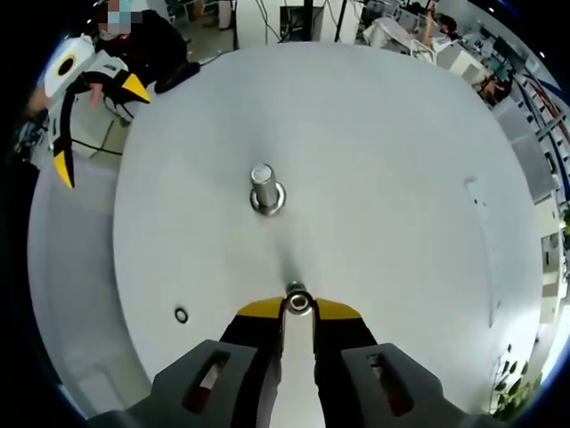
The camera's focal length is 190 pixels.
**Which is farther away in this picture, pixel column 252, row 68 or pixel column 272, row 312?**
pixel column 252, row 68

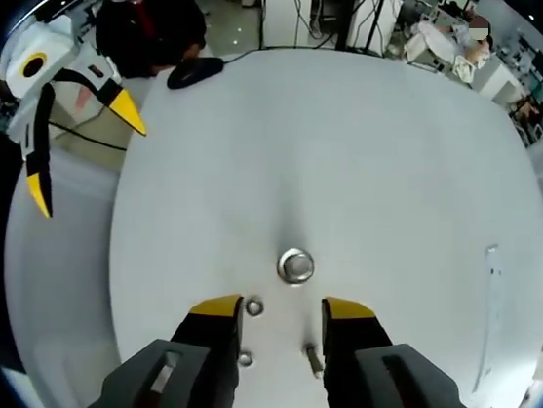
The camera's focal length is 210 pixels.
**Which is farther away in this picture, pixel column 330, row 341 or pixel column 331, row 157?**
pixel column 331, row 157

